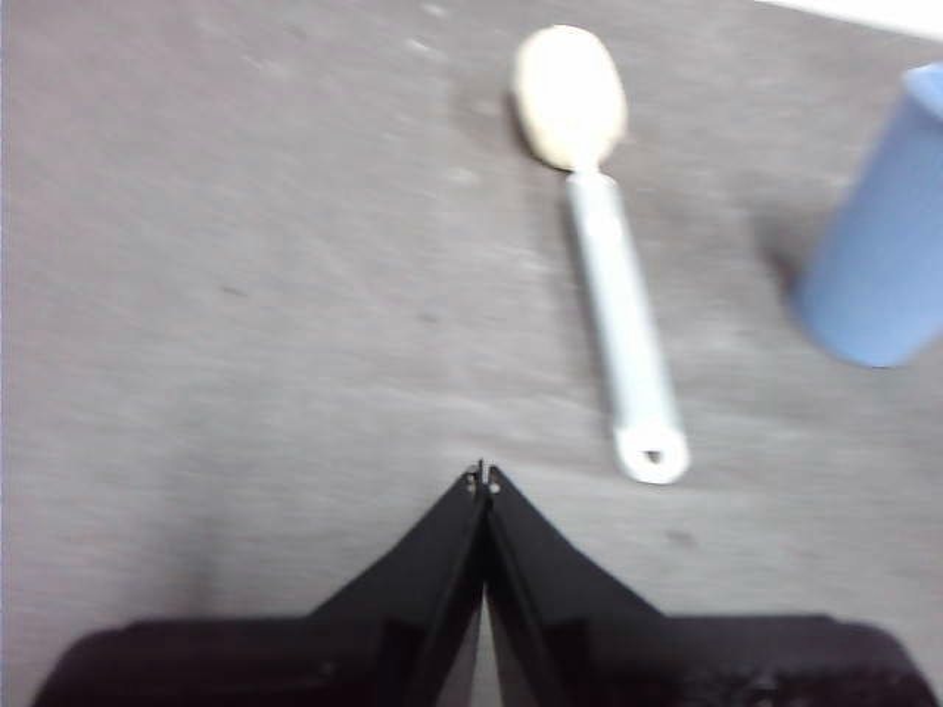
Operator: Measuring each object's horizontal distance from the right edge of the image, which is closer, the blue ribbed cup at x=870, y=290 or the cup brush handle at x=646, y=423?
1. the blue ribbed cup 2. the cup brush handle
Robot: 1
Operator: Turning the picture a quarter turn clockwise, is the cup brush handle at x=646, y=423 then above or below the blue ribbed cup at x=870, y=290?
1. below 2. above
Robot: 2
